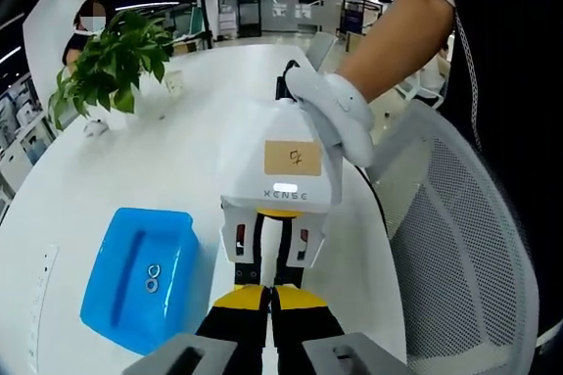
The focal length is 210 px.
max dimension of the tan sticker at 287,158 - 2.5 cm
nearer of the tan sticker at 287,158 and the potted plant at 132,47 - the tan sticker
